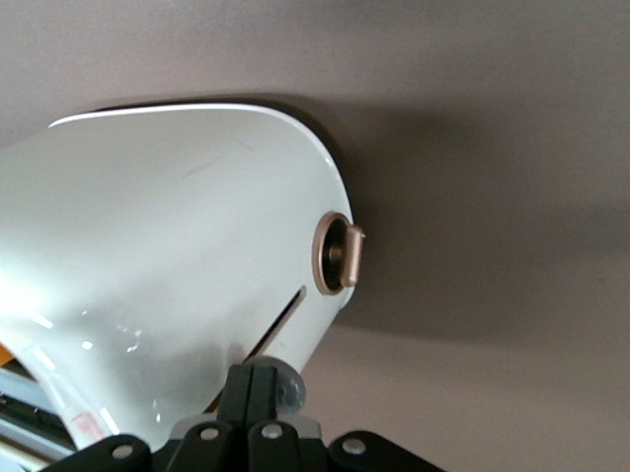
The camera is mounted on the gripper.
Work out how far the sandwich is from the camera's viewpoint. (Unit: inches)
Can't see any sandwich.
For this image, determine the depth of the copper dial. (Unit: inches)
9.1
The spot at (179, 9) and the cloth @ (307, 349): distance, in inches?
Can't see any cloth.
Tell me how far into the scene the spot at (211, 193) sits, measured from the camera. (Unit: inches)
7.2
